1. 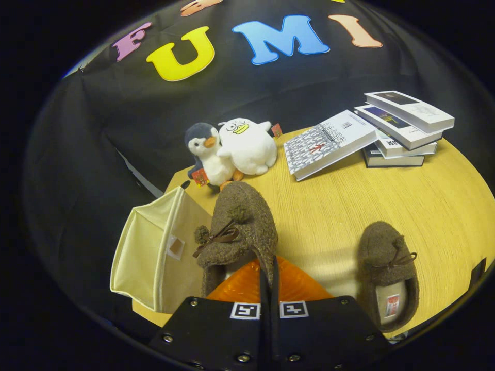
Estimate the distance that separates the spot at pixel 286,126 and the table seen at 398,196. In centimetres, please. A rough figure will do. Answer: My estimate is 59 cm.
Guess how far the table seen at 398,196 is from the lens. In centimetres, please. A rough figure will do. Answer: Maybe 24 cm.
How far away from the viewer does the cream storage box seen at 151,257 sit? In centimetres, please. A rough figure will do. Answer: Roughly 33 cm.
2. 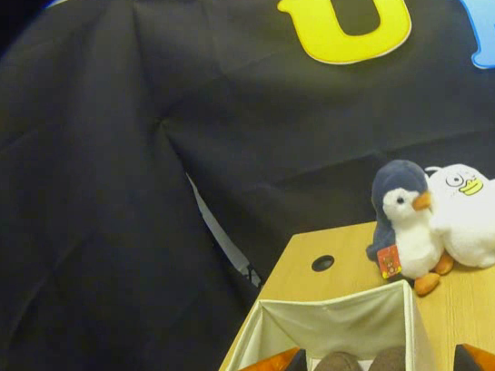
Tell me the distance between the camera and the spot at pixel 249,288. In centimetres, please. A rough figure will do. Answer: Close to 101 cm.
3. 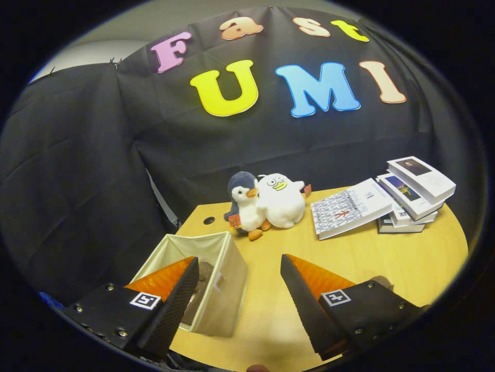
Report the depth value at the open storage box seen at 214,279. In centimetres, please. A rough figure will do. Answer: It's about 23 cm away.
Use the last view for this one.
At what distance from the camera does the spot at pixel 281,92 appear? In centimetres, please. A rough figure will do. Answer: It's about 64 cm away.
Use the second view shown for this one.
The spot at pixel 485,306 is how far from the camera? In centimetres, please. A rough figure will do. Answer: Approximately 28 cm.
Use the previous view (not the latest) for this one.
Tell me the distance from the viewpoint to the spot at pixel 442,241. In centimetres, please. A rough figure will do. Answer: Around 38 cm.
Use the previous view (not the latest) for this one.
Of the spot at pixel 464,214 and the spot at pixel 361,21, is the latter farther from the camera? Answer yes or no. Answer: yes
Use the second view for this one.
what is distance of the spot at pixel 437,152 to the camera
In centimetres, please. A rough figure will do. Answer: It's about 62 cm away.
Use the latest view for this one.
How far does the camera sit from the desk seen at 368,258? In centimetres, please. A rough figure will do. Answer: 31 cm, roughly.
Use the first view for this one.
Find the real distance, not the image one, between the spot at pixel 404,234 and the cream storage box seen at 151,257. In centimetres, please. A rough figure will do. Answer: Close to 55 cm.
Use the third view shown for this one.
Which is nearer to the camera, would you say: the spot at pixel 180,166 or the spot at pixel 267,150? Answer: It's the spot at pixel 267,150.
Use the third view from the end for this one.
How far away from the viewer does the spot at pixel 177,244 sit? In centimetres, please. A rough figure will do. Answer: It's roughly 23 cm from the lens.
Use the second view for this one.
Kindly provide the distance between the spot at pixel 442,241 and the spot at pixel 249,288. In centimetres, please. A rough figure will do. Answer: Somewhere around 77 cm.
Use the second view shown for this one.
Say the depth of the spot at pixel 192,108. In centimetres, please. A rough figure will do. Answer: Roughly 89 cm.
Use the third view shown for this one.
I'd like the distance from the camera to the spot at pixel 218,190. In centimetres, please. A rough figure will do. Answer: That's 92 cm.
